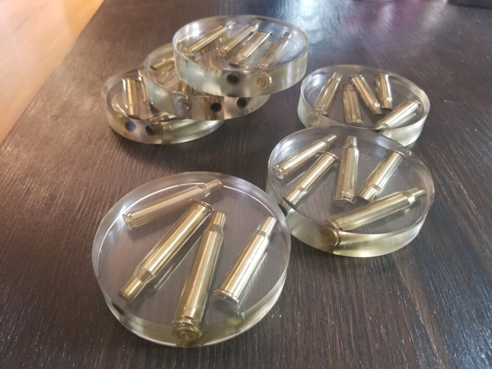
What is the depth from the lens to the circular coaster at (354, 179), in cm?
22.8
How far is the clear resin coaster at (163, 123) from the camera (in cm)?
29.7
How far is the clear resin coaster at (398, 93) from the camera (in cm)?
29.6
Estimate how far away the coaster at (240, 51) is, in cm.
27.3
